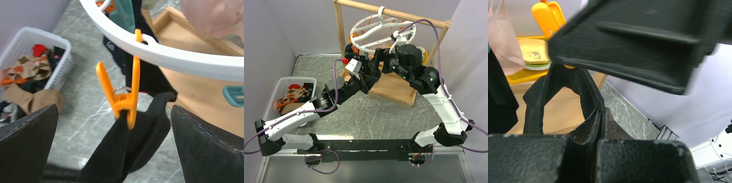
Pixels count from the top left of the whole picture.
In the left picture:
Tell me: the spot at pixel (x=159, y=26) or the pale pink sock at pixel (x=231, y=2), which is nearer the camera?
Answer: the pale pink sock at pixel (x=231, y=2)
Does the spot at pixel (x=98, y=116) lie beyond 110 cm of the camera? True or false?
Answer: false
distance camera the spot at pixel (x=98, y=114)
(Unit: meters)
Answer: 0.645 m
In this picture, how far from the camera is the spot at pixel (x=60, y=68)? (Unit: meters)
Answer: 0.626 m
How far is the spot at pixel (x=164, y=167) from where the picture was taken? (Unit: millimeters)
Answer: 535 mm
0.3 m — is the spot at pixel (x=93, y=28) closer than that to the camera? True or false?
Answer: false
